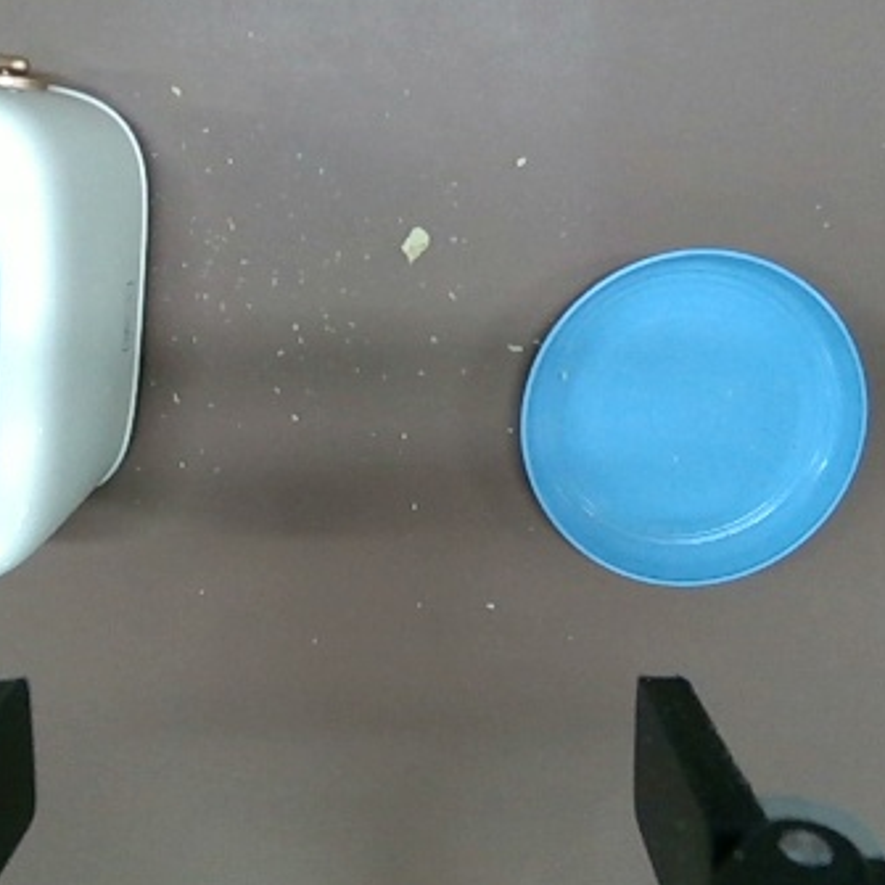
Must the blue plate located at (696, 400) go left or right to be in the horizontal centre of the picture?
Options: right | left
left
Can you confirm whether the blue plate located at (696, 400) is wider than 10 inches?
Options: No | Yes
No
